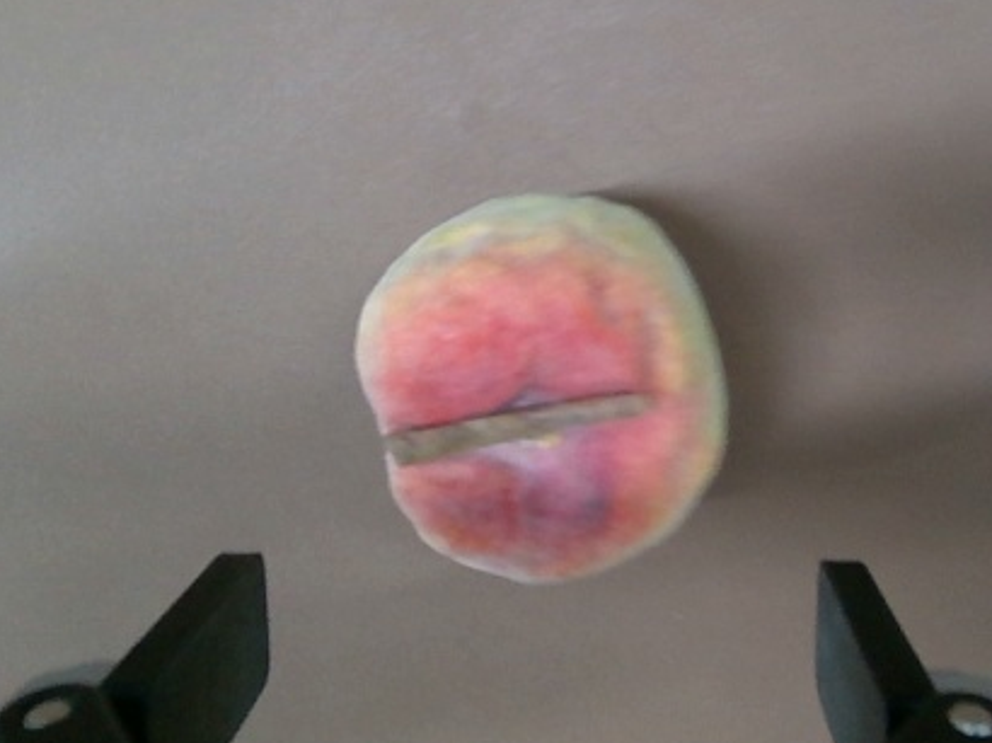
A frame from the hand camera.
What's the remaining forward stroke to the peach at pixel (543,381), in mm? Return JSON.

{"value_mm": 16}

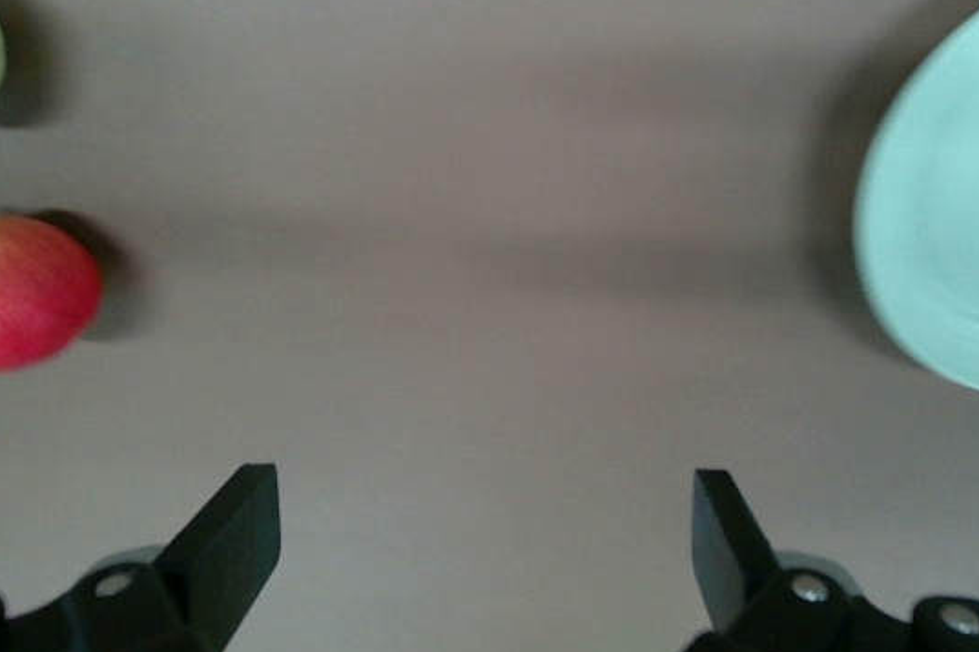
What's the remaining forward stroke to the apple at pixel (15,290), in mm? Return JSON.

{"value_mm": 167}

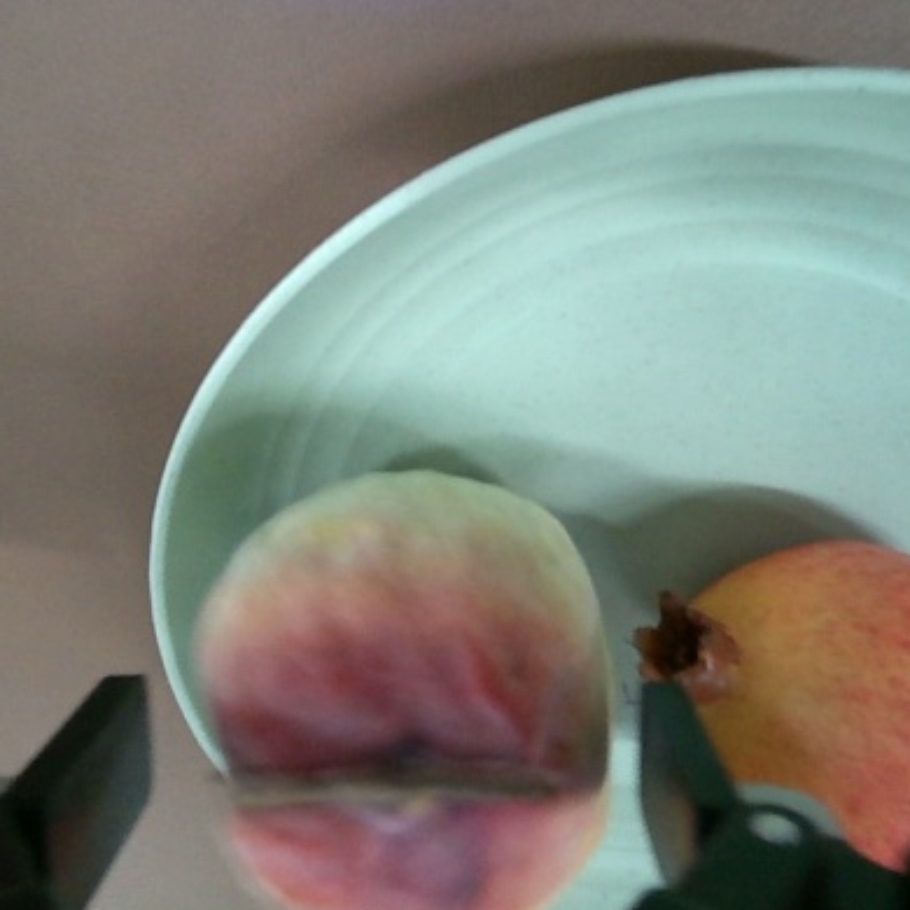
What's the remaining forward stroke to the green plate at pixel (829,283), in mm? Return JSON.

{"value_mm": 13}

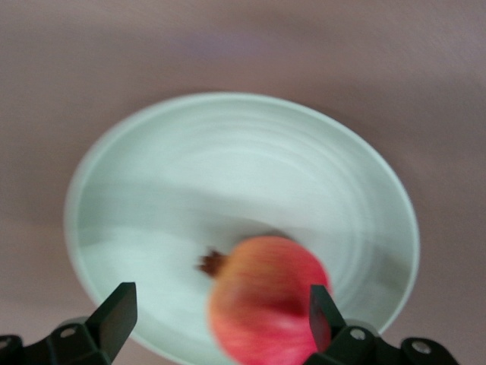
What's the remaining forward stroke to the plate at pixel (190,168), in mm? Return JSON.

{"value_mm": 36}

